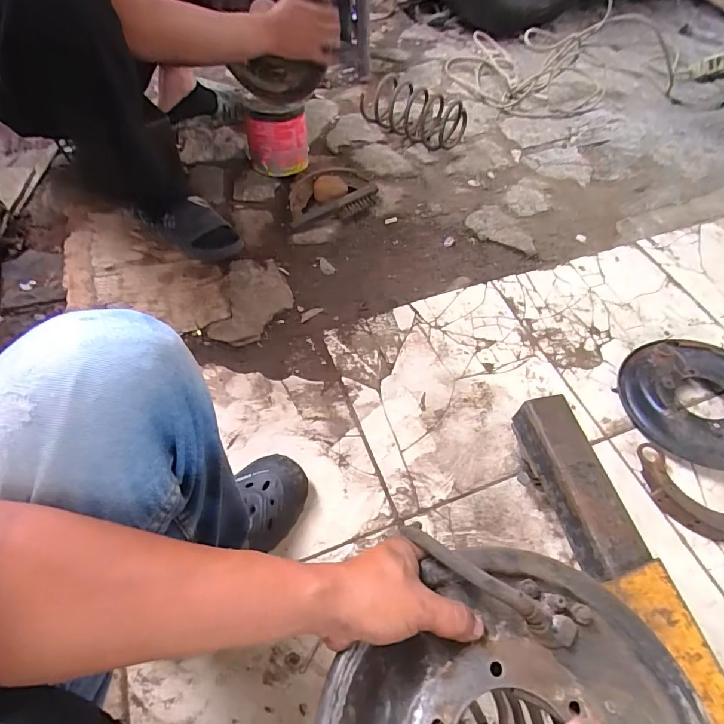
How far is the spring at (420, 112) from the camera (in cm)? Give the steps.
Opposite edges: (362, 93), (464, 133)
True span ≈ 32.7 cm
Apparent span = √((464 - 362)² + (133 - 93)²) = 110 px
Focal length ≈ 440 px
Distance from the camera = focal length · true span / apparent span = 440 · 32.7 / 110 = 130.8 cm
